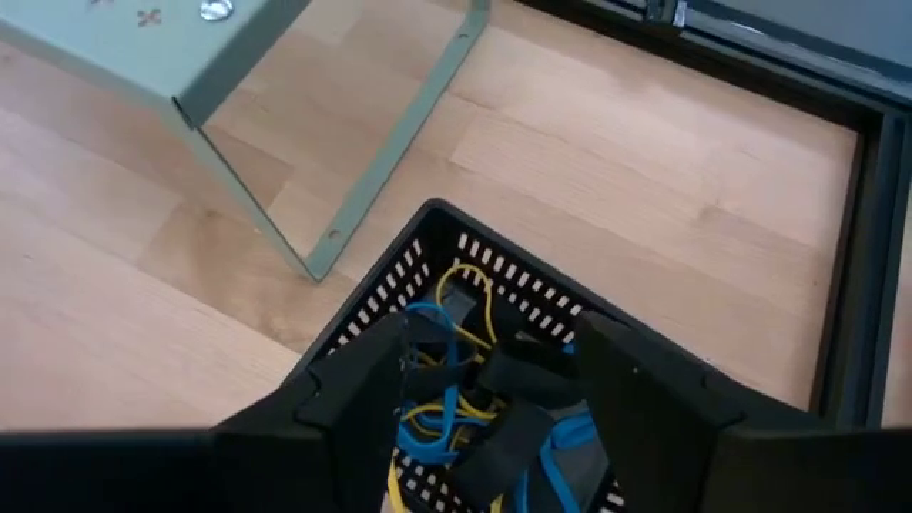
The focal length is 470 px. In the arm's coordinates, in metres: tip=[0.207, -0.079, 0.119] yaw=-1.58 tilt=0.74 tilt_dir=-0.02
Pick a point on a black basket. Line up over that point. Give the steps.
Black basket: at (428, 248)
Where the gripper would land: (473, 386)
Error right in the picture ≈ -0.023 m
Error up in the picture ≈ 0.065 m
Picture right, in the arm's axes = (cos(yaw), sin(yaw)) = (cos(-1.58), sin(-1.58)) = (-0.009, -1.000)
Picture up, in the arm's axes = (-sin(yaw), cos(yaw)) = (1.000, -0.009)
Move = error right × picture right + error up × picture up = -0.023 × (-0.009, -1.000) + 0.065 × (1.000, -0.009) = (0.065, 0.022) m
Target = tip + move = (0.207, -0.079) + (0.065, 0.022) = (0.272, -0.057) m
Distance to move = √(0.065² + 0.022²) = 0.069 m
Lined up already (within 0.02 m)? 0.069 ≥ 0.02, so no
